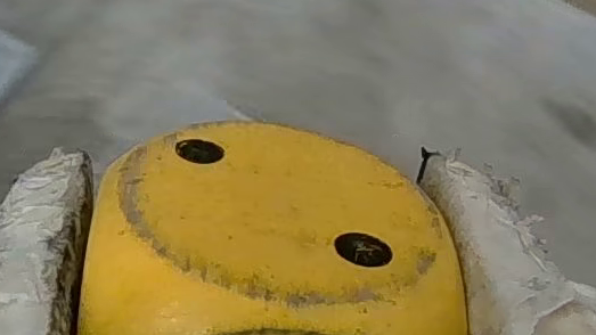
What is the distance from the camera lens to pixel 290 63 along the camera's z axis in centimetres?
88.1

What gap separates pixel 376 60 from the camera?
0.89m

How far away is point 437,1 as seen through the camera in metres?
0.94

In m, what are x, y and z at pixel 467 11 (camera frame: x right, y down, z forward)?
(0.198, -0.184, 0.939)

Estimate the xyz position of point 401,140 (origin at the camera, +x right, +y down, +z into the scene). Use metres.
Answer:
(0.108, -0.027, 0.832)

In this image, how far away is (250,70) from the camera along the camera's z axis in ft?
2.86

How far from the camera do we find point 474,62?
89.9 cm

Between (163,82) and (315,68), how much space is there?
0.580 feet

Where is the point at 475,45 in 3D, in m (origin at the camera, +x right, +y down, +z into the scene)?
(0.202, -0.140, 0.911)

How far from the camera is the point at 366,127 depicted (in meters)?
0.84

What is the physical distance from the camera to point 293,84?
865mm

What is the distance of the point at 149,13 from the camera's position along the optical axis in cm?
91.0

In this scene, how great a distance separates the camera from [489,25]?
3.044 ft
